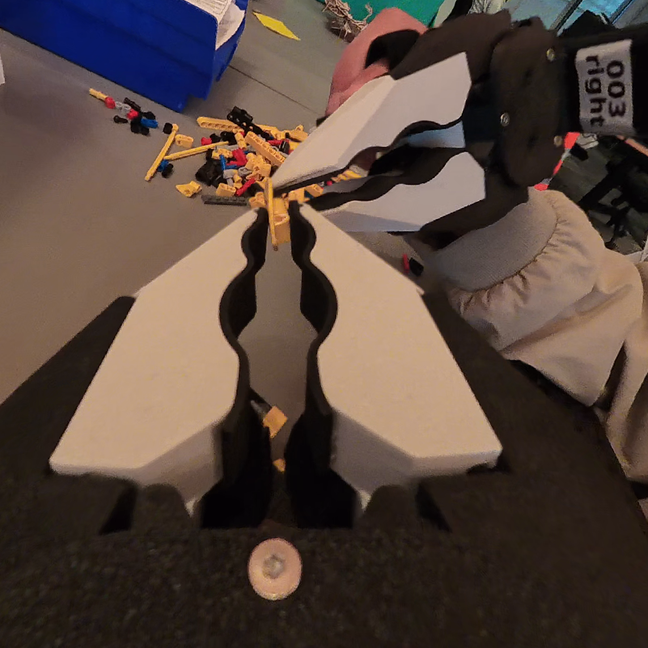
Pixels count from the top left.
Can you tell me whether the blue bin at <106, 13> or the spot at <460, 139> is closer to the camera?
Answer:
The spot at <460, 139> is closer.
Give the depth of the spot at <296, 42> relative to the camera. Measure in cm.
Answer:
Close to 79.9 cm.
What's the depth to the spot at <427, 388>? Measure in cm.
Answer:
It's 8.0 cm away.
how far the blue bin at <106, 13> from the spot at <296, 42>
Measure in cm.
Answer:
approx 55.5 cm
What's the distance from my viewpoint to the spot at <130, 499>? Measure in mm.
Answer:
About 63 mm from the camera.
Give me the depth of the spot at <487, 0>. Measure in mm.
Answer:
The depth is 2881 mm.
